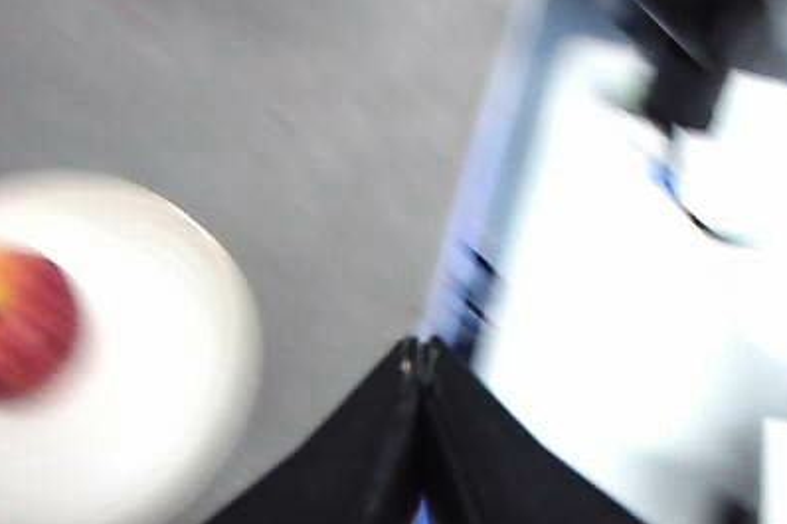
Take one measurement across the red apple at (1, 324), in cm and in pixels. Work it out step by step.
Actual size ≈ 7.2 cm
Opposite edges: (1, 248), (1, 398)
Size in the image = 398 - 248 = 150 px
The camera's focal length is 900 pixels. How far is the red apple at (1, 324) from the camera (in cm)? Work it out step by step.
Depth = focal length × actual size / size in the image = 900 × 7.2 / 150 = 43.2 cm
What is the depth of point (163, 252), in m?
0.502
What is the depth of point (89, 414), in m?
0.447
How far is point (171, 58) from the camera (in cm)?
60.0
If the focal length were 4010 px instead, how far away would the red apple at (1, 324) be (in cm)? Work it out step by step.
Depth = focal length × actual size / size in the image = 4010 × 7.2 / 150 = 192.5 cm
